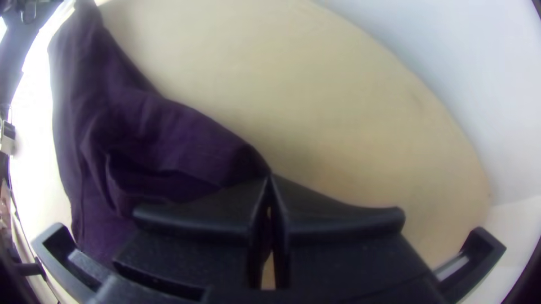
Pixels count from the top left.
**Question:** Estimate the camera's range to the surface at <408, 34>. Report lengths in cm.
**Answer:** Roughly 24.2 centimeters.

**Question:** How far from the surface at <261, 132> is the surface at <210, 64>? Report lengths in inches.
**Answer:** ~3.7 inches

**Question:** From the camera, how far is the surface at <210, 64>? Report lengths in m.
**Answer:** Around 0.191 meters.

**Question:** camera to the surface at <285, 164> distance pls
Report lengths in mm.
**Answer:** 167 millimeters from the camera.

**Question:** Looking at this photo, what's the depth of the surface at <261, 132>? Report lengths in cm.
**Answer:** 17.4 centimeters from the camera.

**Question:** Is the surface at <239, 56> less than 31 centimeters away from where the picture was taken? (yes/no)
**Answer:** Yes.

